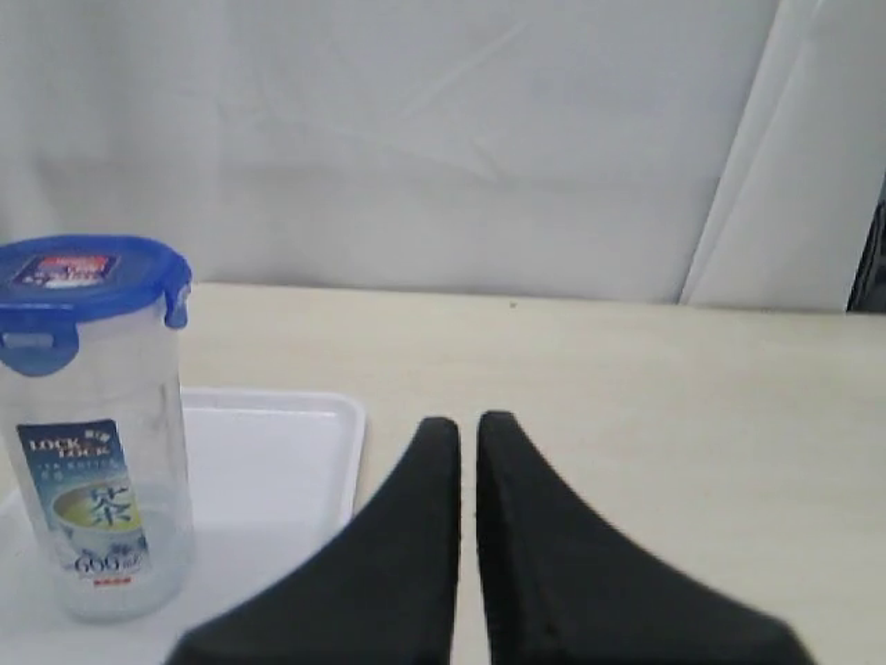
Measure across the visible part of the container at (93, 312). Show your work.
Physical span: about 18.8 cm
Edge pixels: (94, 235), (98, 619)
Span in the image = sqrt((98 - 94)^2 + (619 - 235)^2) = 384 px
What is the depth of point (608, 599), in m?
0.061
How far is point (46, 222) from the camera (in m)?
0.706
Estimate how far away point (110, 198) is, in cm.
69.4
